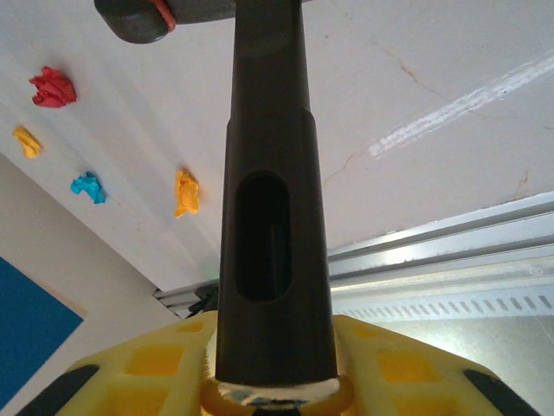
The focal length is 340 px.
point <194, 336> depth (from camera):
7.8 cm
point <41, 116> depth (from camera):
46.7 cm
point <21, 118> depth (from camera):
49.9 cm
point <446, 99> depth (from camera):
21.3 cm
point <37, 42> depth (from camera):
36.2 cm
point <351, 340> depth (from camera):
7.7 cm
